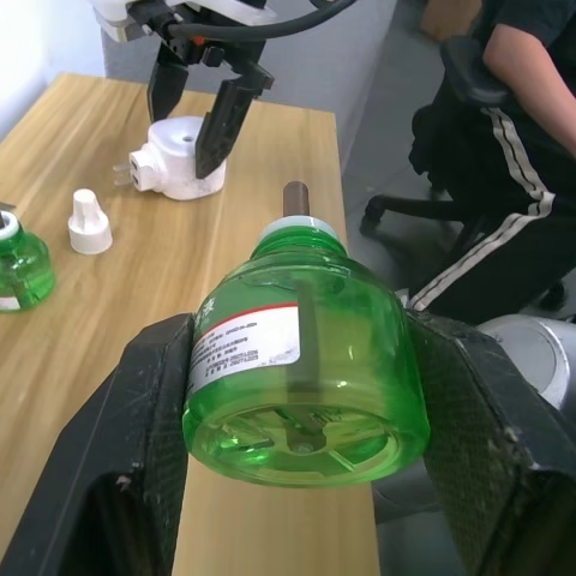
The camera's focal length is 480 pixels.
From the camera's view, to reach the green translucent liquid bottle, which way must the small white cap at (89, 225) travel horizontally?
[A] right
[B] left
A
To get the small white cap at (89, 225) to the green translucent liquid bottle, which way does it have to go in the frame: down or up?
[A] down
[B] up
A
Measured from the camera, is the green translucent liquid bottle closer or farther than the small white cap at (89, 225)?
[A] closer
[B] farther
A
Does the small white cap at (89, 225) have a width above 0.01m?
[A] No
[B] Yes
B
